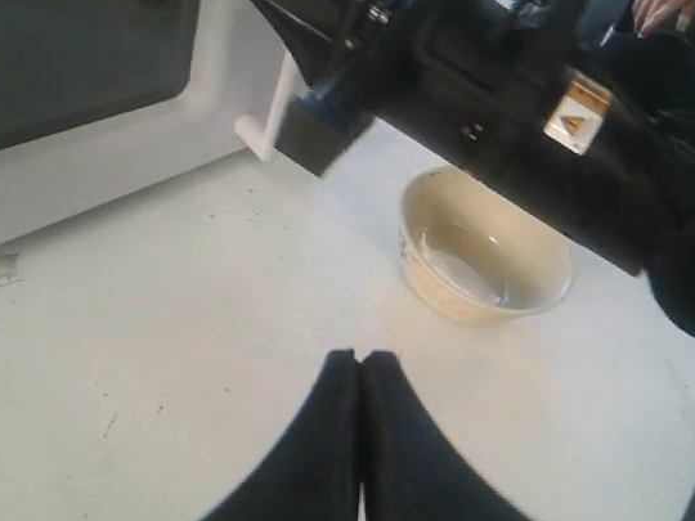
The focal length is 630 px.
What depth does the camera see the cream bowl located at (484, 255) at in mm? Answer in JSON.
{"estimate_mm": 454}

Please report how much more distance separates the camera from the spot at (309, 194) than from the spot at (270, 468). I need it in mm. Answer in JSON.
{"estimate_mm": 393}

the camera and the spot at (465, 490) more than 110 mm apart? Answer in JSON.
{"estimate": false}

More than 52 mm between the camera and the spot at (400, 402)? Answer in JSON.
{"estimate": true}

